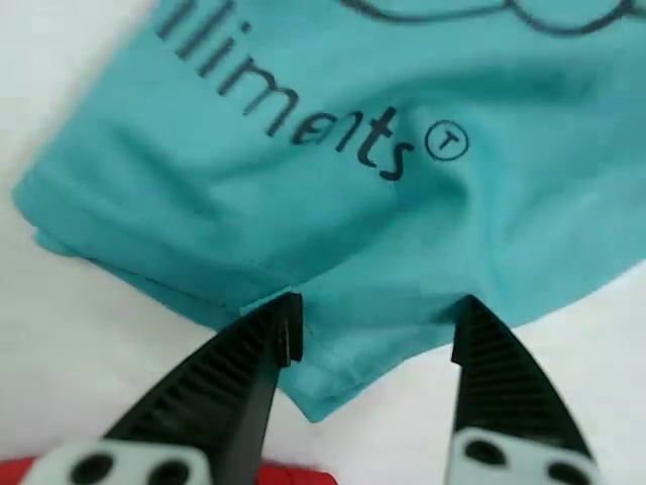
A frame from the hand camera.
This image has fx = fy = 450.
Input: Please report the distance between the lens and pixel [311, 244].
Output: Roughly 5.4 inches from the viewpoint.
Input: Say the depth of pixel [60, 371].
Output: 6.5 inches, roughly.
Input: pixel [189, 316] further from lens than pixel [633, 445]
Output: No
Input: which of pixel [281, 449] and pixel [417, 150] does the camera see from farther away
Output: It would be pixel [281, 449].
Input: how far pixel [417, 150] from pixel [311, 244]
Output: They're about 1.6 inches apart.
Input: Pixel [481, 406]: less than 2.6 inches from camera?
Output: No
